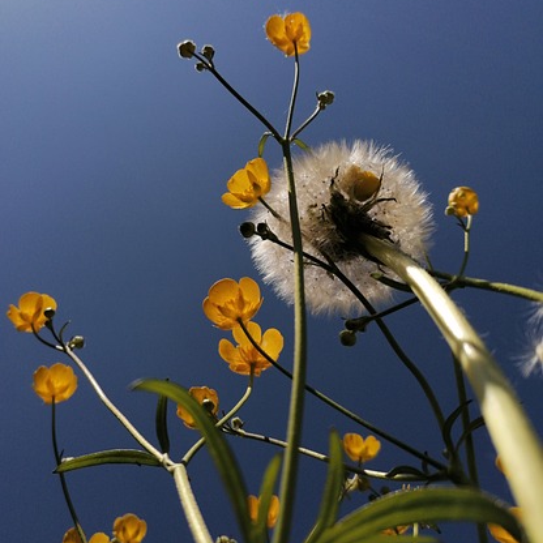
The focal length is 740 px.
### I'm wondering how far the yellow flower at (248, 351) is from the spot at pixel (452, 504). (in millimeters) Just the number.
113

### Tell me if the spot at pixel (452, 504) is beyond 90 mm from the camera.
Yes

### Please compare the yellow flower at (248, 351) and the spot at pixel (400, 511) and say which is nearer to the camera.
spot at pixel (400, 511)

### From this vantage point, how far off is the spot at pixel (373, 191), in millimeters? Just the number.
254

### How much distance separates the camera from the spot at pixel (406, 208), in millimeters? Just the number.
263

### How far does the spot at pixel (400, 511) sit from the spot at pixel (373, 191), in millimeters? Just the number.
144

